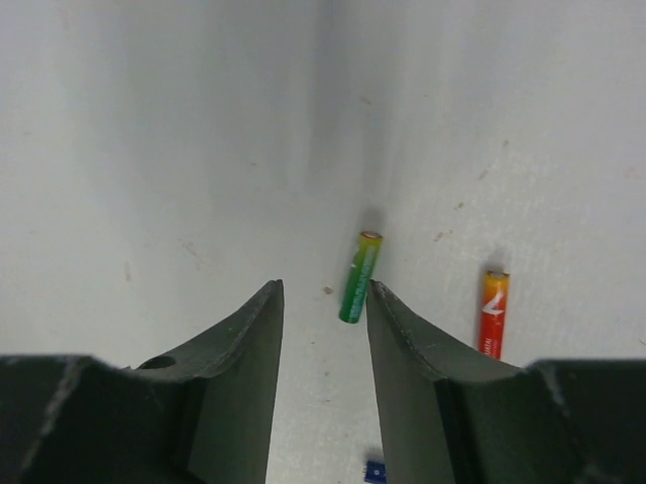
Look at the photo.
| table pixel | (151, 151) |
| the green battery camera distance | 0.176 m. |
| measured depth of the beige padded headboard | No beige padded headboard in this image. |
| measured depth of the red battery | 0.168 m. |
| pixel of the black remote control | Not in this picture. |
